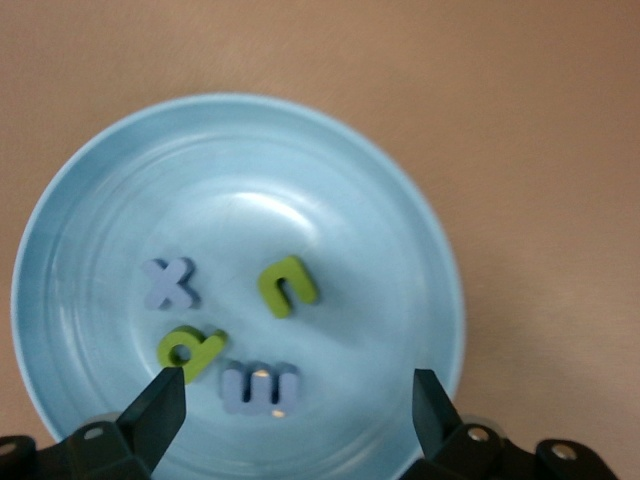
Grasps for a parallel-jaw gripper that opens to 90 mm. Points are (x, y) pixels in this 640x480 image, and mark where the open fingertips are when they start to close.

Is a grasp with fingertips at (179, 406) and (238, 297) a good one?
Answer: Yes

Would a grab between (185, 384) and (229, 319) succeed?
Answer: Yes

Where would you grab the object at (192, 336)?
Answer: [[170, 410], [233, 284]]

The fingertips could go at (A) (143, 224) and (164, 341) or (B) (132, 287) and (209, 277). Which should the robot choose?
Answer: B

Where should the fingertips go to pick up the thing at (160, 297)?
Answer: [[124, 287], [217, 277]]

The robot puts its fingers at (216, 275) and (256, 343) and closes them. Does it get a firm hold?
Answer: No

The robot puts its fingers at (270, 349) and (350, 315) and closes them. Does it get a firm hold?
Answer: No

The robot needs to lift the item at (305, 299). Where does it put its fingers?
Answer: [[245, 308], [329, 261]]

